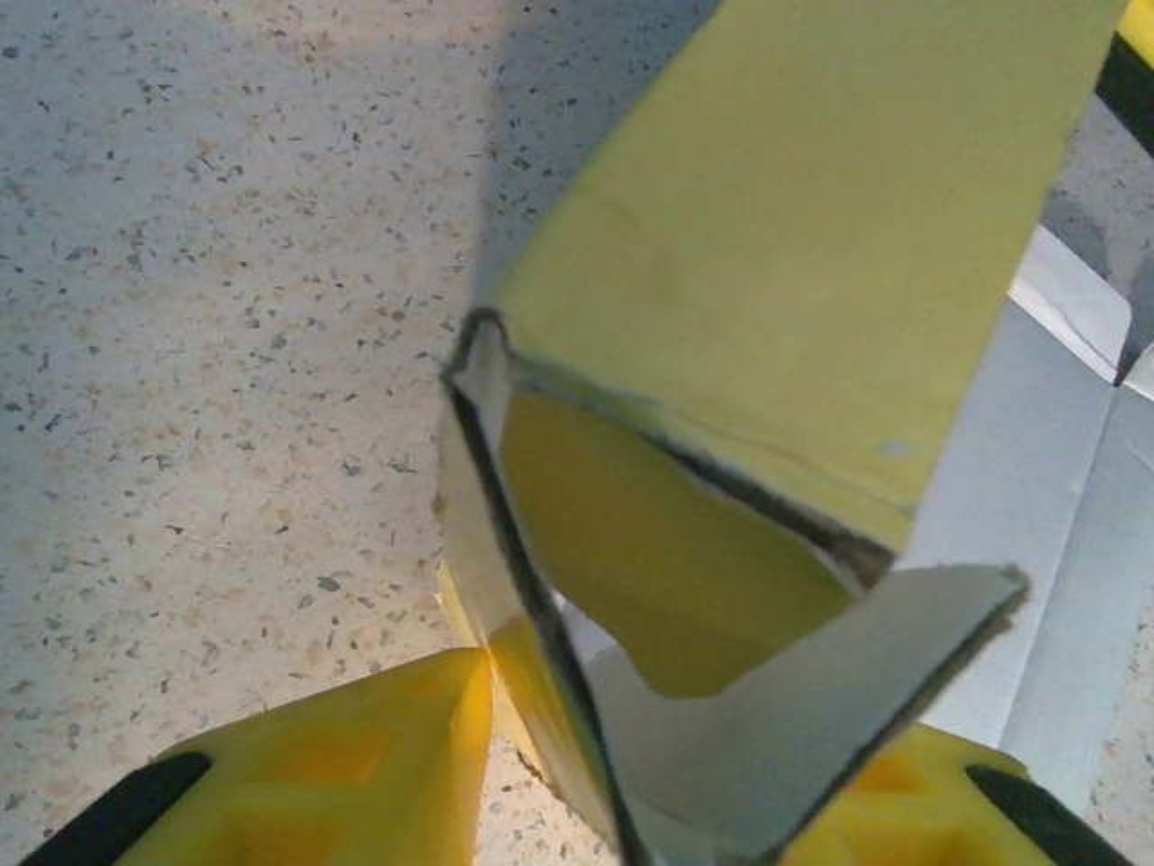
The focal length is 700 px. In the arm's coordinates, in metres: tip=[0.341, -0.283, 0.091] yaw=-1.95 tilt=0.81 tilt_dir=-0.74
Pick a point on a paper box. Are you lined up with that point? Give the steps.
Paper box: at (707, 386)
Spot straight below the gripper: (472, 661)
Gap right in the picture ≈ -0.014 m (measured parallel to the ground, though from here the point appears right of the landing spot)
Gap up in the picture ≈ 0.021 m
Picture right, in the arm's axes = (cos(yaw), sin(yaw)) = (cos(-1.95), sin(-1.95)) = (-0.370, -0.929)
Picture up, in the arm's axes = (-sin(yaw), cos(yaw)) = (0.929, -0.370)
Move = gap right × picture right + gap up × picture up = -0.014 × (-0.370, -0.929) + 0.021 × (0.929, -0.370) = (0.025, 0.005) m
New position = tip + move = (0.341, -0.283) + (0.025, 0.005) = (0.366, -0.278) m
Distance to move = √(0.025² + 0.005²) = 0.025 m
Lined up (within 0.02 m)? 0.025 ≥ 0.02, so no
